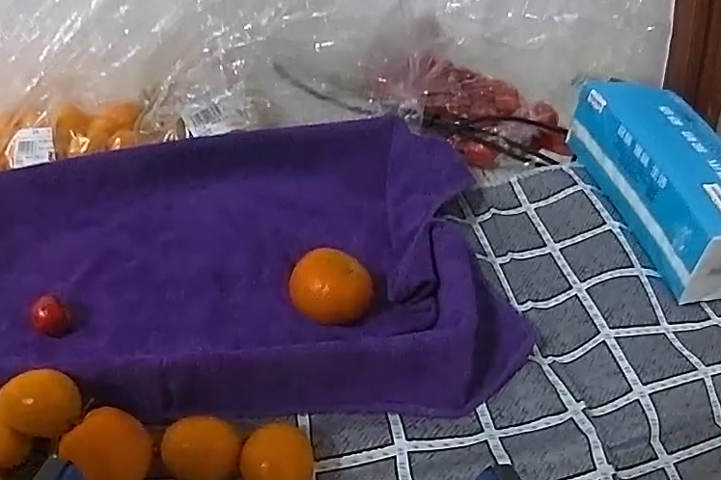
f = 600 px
The real-world width of the orange @ (331, 285) is close to 4 centimetres.
From the lens, the small red fruit @ (51, 314) is about 32 centimetres away.
Of the two, the purple towel-lined tray @ (170, 199) and the blue tissue pack @ (681, 189), the farther is the purple towel-lined tray.
